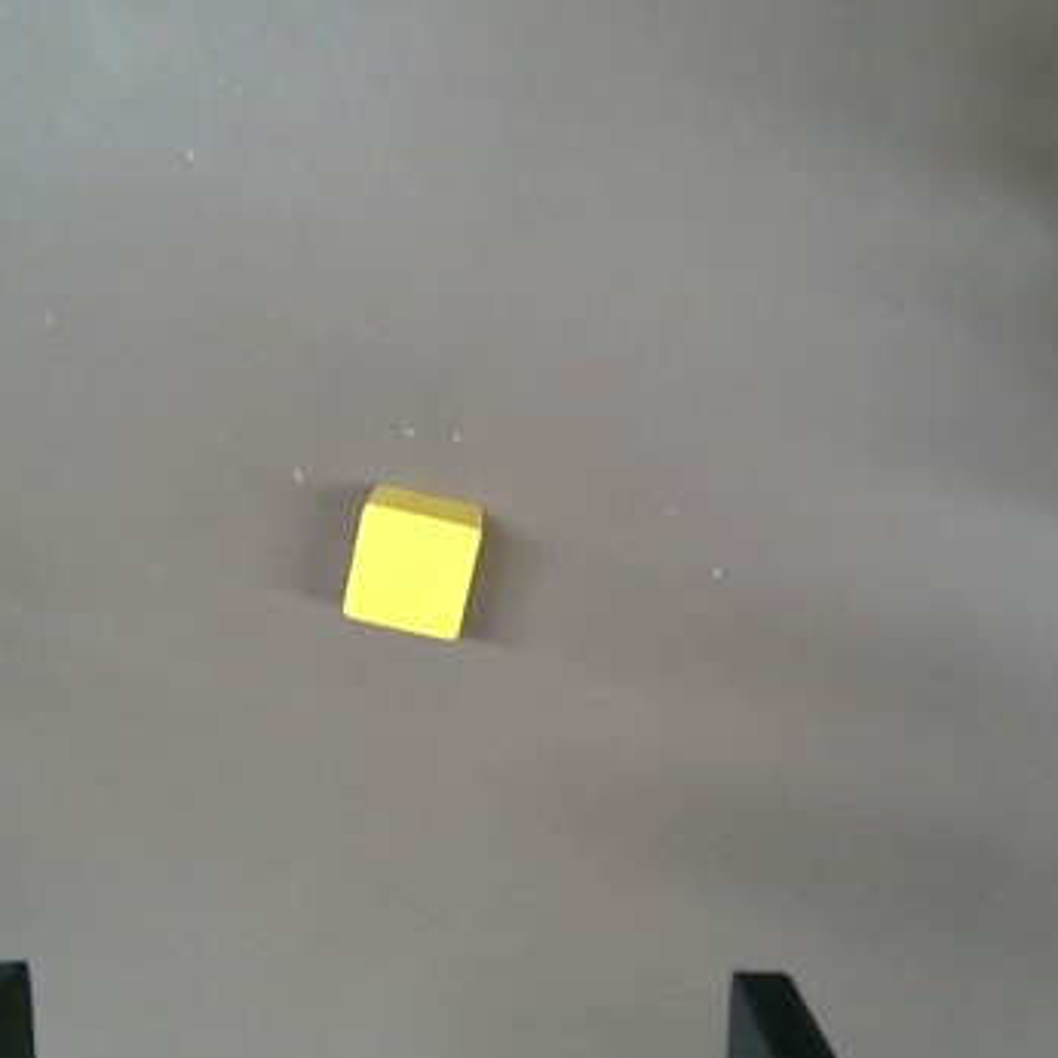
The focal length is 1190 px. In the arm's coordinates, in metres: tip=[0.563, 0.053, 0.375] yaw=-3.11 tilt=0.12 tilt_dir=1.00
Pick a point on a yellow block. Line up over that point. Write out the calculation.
Yellow block: pixel (418, 541)
Where the gripper would land: (493, 524)
Gap right in the image ≈ -0.029 m
Gap up in the image ≈ 0.001 m
Image right, in the arm's axes = (cos(yaw), sin(yaw)) = (cos(-3.11), sin(-3.11)) = (-1.000, -0.032)
Image up, in the arm's axes = (-sin(yaw), cos(yaw)) = (0.032, -1.000)
Move = gap right * image right + gap up * image up = -0.029 * (-1.000, -0.032) + 0.001 * (0.032, -1.000) = (0.029, 0.000) m
Target = tip + move = (0.563, 0.053) + (0.029, 0.000) = (0.592, 0.053) m
Distance to move = sqrt(0.029^2 + 0.000^2) = 0.029 m
Lined up already (within 0.02 m)? 0.029 >= 0.02, so no
